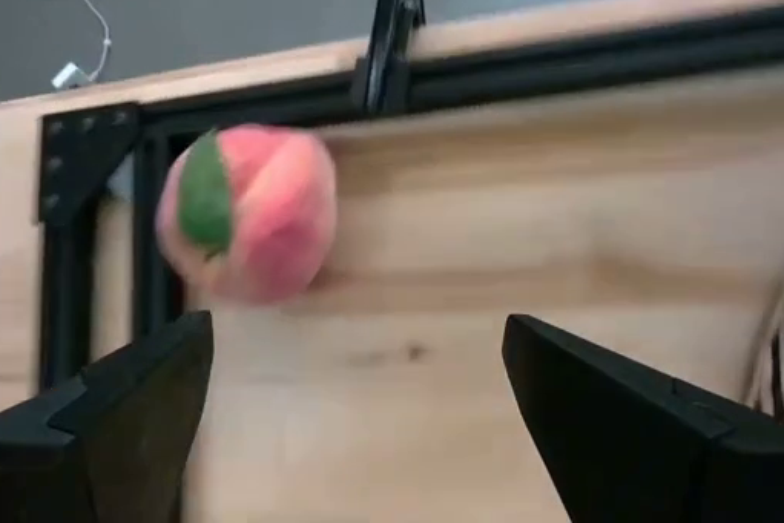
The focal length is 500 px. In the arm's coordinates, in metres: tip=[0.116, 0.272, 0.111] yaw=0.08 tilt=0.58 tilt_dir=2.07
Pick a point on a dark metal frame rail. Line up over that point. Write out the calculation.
Dark metal frame rail: at (566, 65)
Going straight down, the gripper lands at: (416, 337)
Offset right in the picture ≈ 0.073 m
Offset up in the picture ≈ 0.123 m
Picture right, in the arm's axes = (cos(yaw), sin(yaw)) = (cos(0.08), sin(0.08)) = (0.997, 0.080)
Picture up, in the arm's axes = (-sin(yaw), cos(yaw)) = (-0.080, 0.997)
Move = offset right × picture right + offset up × picture up = 0.073 × (0.997, 0.080) + 0.123 × (-0.080, 0.997) = (0.063, 0.128) m
New position = tip + move = (0.116, 0.272) + (0.063, 0.128) = (0.179, 0.400) m
Length of the move = √(0.063² + 0.128²) = 0.143 m
Lined up before the move (within 0.02 m)? 0.143 ≥ 0.02, so no
